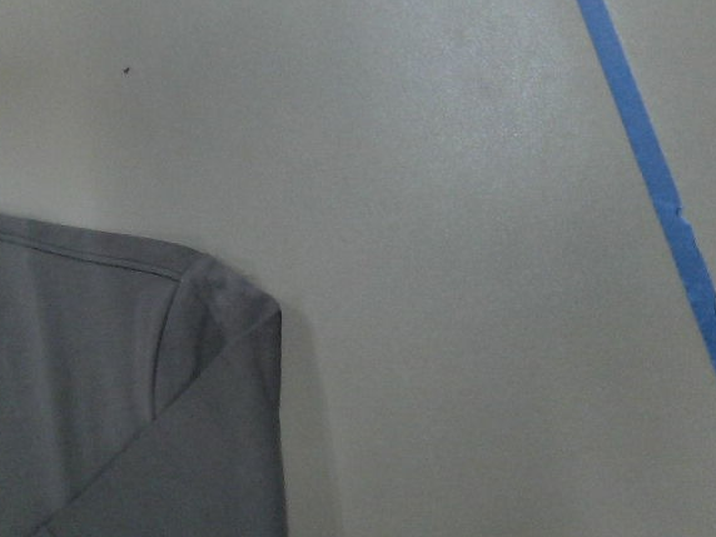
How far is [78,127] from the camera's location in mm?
293

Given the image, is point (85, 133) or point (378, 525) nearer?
point (378, 525)

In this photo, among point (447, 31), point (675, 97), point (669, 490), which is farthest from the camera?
point (447, 31)

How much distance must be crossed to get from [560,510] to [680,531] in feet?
0.136

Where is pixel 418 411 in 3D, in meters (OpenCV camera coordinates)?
(0.025, 0.058, 0.237)

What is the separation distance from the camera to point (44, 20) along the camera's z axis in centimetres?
30.8

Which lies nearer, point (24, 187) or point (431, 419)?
point (431, 419)

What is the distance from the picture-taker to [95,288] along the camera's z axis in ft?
0.902

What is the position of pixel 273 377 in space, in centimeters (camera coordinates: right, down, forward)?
(-3.7, 4.7, 25.0)

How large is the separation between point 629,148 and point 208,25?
20.5 cm

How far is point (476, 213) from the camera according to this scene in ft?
0.805

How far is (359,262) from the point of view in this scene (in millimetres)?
252

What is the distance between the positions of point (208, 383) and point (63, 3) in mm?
223

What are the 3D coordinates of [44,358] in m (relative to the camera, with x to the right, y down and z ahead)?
(-0.150, 0.043, 0.274)

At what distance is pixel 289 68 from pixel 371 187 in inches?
2.88

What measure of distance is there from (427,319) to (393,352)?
2.0 centimetres

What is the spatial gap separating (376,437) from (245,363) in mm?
64

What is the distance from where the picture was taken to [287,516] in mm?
241

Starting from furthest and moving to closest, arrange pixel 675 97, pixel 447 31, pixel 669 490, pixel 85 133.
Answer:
pixel 85 133 > pixel 447 31 > pixel 675 97 > pixel 669 490

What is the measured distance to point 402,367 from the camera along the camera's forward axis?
241 millimetres

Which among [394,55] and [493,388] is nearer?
[493,388]

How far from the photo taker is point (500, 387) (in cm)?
23.3

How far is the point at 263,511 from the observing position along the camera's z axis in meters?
0.243
